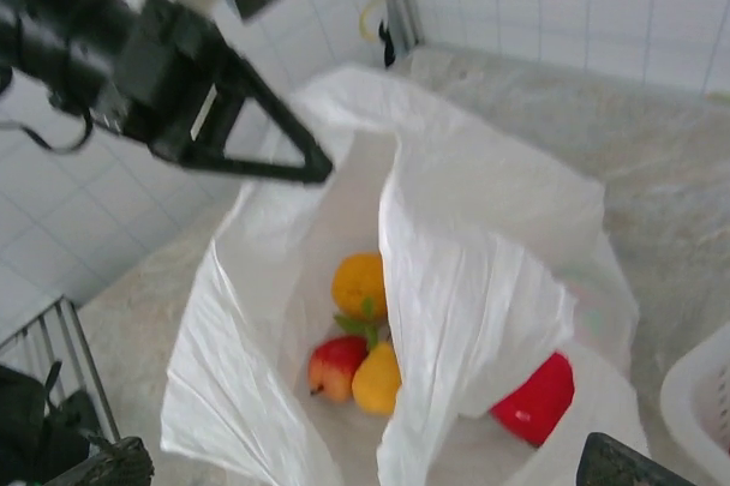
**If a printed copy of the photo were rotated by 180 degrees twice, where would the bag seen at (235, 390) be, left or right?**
left

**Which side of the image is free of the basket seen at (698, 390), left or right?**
left

